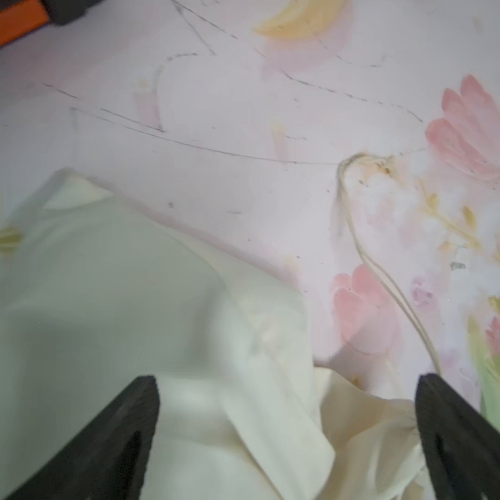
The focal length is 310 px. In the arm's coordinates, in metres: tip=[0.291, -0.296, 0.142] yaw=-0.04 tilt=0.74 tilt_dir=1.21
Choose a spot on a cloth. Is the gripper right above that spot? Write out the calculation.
Cloth: at (275, 440)
Where the gripper would land: (236, 337)
Error right in the image: about 0.015 m
Error up in the image: about -0.041 m
Image right, in the arm's axes = (cos(yaw), sin(yaw)) = (cos(-0.04), sin(-0.04)) = (0.999, -0.040)
Image up, in the arm's axes = (-sin(yaw), cos(yaw)) = (0.040, 0.999)
Move = error right * image right + error up * image up = 0.015 * (0.999, -0.040) + (-0.041) * (0.040, 0.999) = (0.013, -0.042) m
New position = tip + move = (0.291, -0.296) + (0.013, -0.042) = (0.304, -0.338) m
Length of the move = sqrt(0.013^2 + (-0.042)^2) = 0.044 m
Lined up (within 0.02 m)? 0.044 >= 0.02, so no
